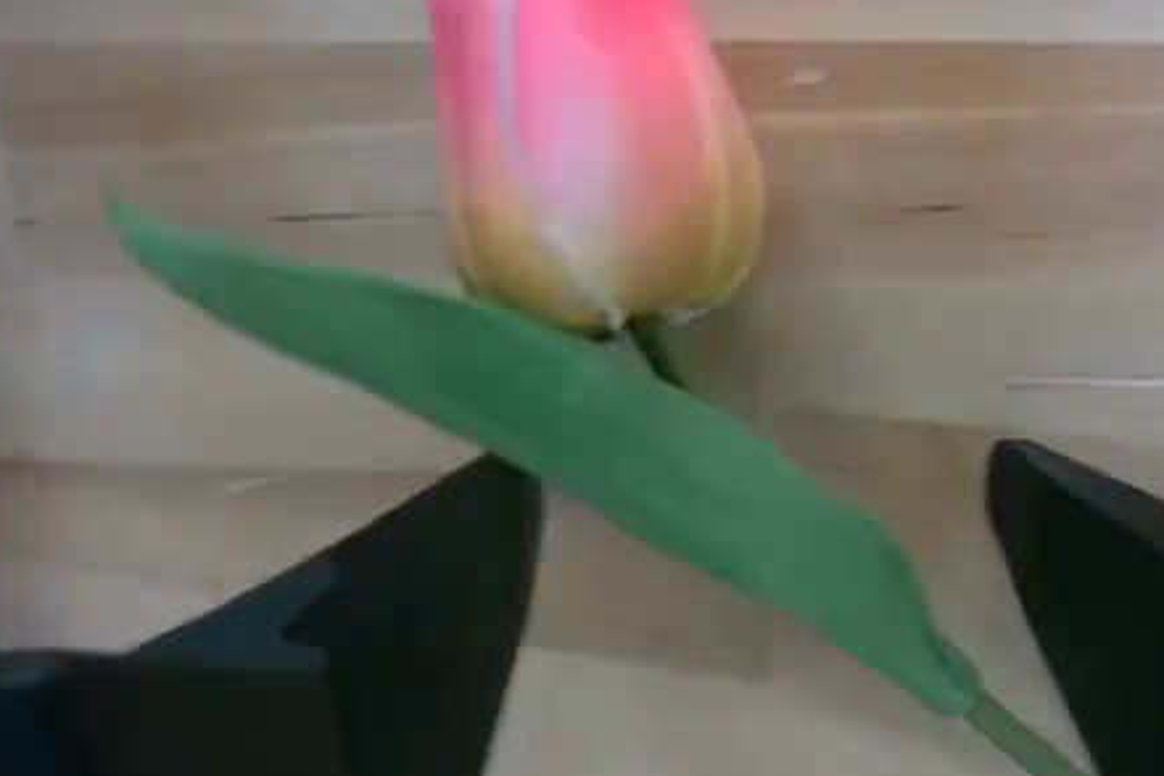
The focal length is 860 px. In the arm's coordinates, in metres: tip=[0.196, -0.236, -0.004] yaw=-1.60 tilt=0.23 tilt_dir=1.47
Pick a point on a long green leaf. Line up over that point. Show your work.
Long green leaf: pixel (558, 415)
Going straight down, the gripper lands at: (795, 408)
Gap right in the picture ≈ -0.022 m
Gap up in the picture ≈ 0.013 m
Picture right, in the arm's axes = (cos(yaw), sin(yaw)) = (cos(-1.60), sin(-1.60)) = (-0.029, -1.000)
Picture up, in the arm's axes = (-sin(yaw), cos(yaw)) = (1.000, -0.029)
Move = gap right · picture right + gap up · picture up = -0.022 · (-0.029, -1.000) + 0.013 · (1.000, -0.029) = (0.014, 0.022) m
Goal = tip + move = (0.196, -0.236) + (0.014, 0.022) = (0.210, -0.214) m
Length of the move = √(0.014² + 0.022²) = 0.026 m
Lined up before the move (within 0.02 m)? 0.026 ≥ 0.02, so no
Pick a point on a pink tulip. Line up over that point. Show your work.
Pink tulip: pixel (597, 96)
Going straight down, the gripper lands at: (795, 408)
Gap right in the picture ≈ -0.017 m
Gap up in the picture ≈ 0.048 m
Picture right, in the arm's axes = (cos(yaw), sin(yaw)) = (cos(-1.60), sin(-1.60)) = (-0.029, -1.000)
Picture up, in the arm's axes = (-sin(yaw), cos(yaw)) = (1.000, -0.029)
Move = gap right · picture right + gap up · picture up = -0.017 · (-0.029, -1.000) + 0.048 · (1.000, -0.029) = (0.048, 0.016) m
Goal = tip + move = (0.196, -0.236) + (0.048, 0.016) = (0.244, -0.220) m
Length of the move = √(0.048² + 0.016²) = 0.051 m
Lined up before the move (within 0.02 m)? 0.051 ≥ 0.02, so no
